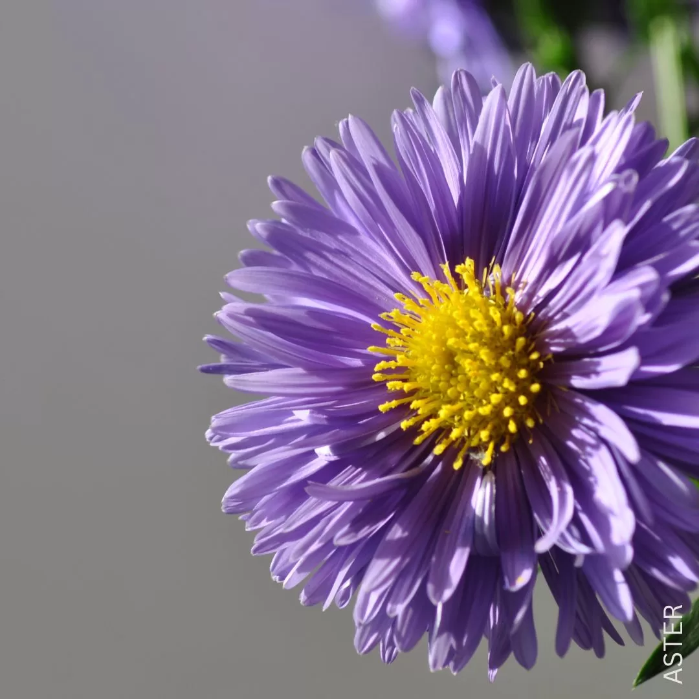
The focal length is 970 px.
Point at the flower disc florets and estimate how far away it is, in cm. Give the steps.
Position in the image: (461, 363)
Endpoints: (443, 266), (487, 463)
Size in pixels = √((487 - 443)² + (463 - 266)²) = 202 px
True size ≈ 1.3 cm
Distance from the camera = focal length · true size / size in pixels = 970 · 1.3 / 202 = 6.2 cm
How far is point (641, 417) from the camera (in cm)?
5.2
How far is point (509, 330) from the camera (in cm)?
5.8
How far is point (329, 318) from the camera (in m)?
0.06
